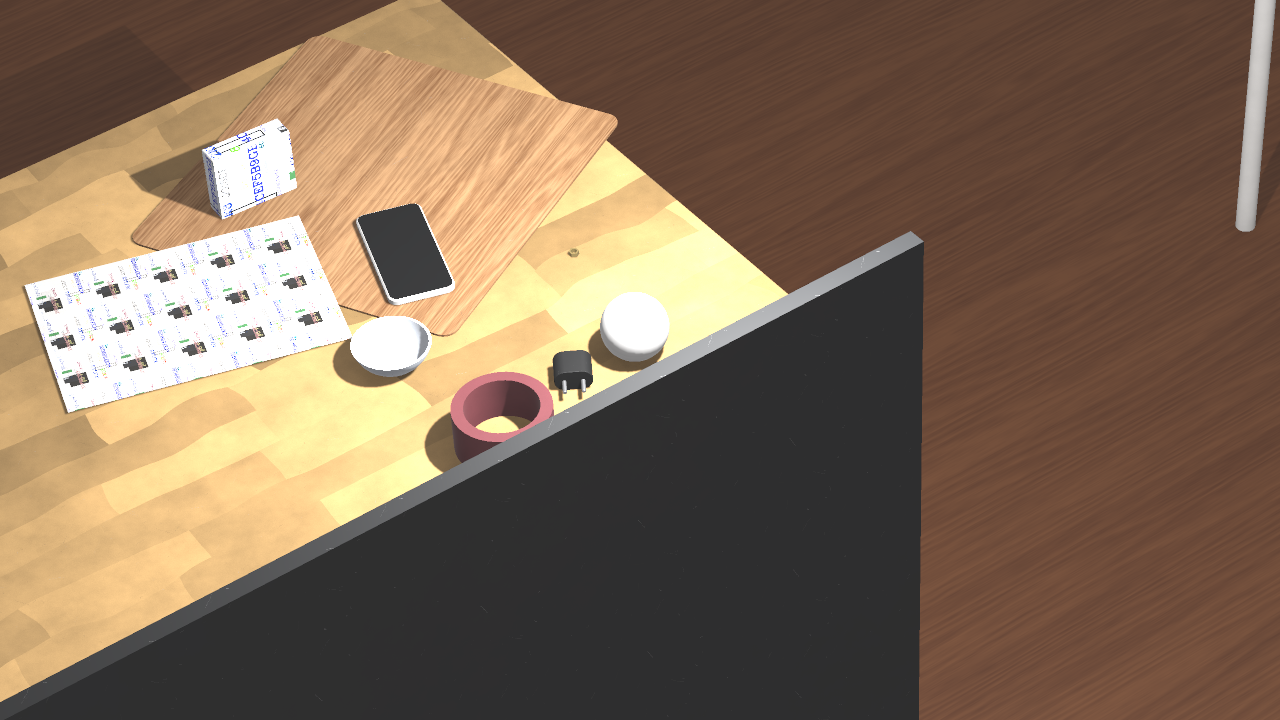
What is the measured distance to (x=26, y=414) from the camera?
3575 millimetres

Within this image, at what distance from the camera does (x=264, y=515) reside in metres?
3.452

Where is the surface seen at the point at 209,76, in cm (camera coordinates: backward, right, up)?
(-547.0, -66.0, 43.5)

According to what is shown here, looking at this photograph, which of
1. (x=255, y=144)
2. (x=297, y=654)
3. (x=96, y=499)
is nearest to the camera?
(x=297, y=654)

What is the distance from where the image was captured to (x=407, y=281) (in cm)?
368.3

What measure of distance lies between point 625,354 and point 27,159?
6.613ft

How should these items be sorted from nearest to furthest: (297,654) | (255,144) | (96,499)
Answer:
(297,654)
(96,499)
(255,144)

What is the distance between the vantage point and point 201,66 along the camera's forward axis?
18.010 ft

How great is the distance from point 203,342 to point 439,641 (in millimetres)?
516

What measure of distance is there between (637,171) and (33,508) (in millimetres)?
764

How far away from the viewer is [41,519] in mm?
3462

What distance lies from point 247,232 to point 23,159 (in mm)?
1661

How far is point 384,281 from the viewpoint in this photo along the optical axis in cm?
368.5

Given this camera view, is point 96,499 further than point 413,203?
No

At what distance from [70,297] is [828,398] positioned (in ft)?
2.692

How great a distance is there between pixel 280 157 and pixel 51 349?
0.330 m

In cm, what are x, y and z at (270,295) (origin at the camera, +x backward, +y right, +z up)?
(-368.9, -38.2, 6.7)

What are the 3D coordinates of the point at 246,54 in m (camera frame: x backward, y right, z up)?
(-5.507, -0.608, 0.472)

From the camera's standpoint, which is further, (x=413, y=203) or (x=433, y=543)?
(x=413, y=203)

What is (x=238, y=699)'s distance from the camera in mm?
3165

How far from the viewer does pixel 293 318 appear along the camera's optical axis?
12.010ft

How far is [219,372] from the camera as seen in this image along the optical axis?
3.604m
